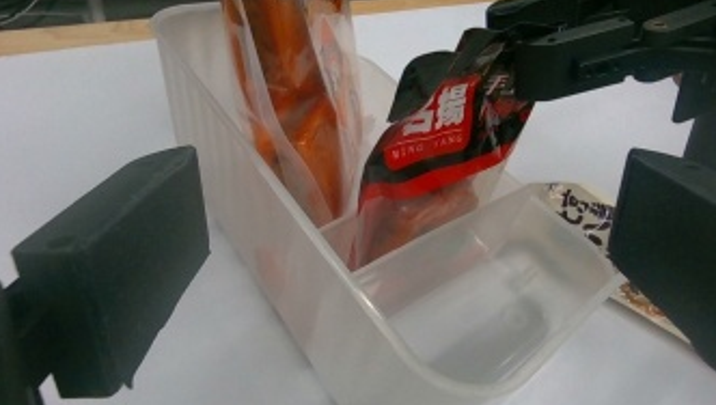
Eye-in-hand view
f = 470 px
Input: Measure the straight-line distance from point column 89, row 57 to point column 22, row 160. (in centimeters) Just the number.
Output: 12.1
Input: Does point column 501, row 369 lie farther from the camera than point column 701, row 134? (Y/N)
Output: Y.
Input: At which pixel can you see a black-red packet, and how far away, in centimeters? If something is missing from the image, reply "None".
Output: column 441, row 156, 17.9cm
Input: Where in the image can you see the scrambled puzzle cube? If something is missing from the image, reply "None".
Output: None
